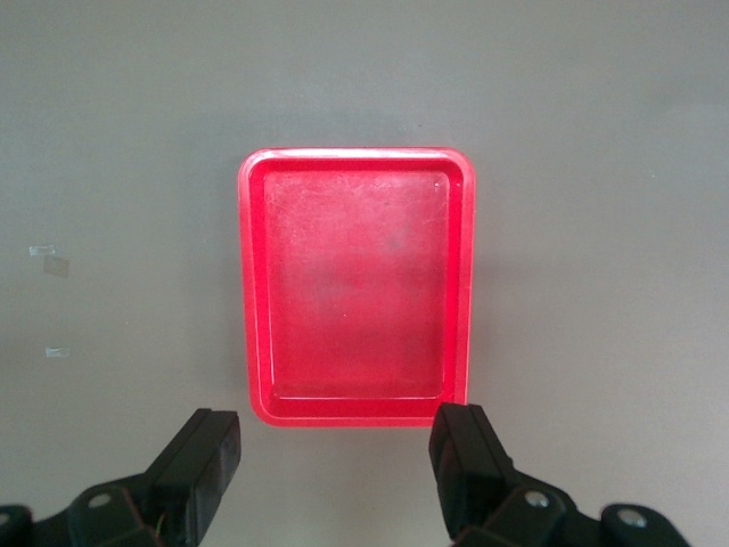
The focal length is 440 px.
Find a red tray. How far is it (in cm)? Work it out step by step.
Pixel: (358, 234)
Edges: (356, 149), (356, 425)
Apparent size = 425 - 149 = 276 px
Physical size ≈ 32.9 cm
Distance from the camera = focal length * physical size / apparent size = 440 * 32.9 / 276 = 52.4 cm
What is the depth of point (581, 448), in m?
0.582
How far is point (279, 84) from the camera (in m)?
0.498
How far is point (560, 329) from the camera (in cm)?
55.1
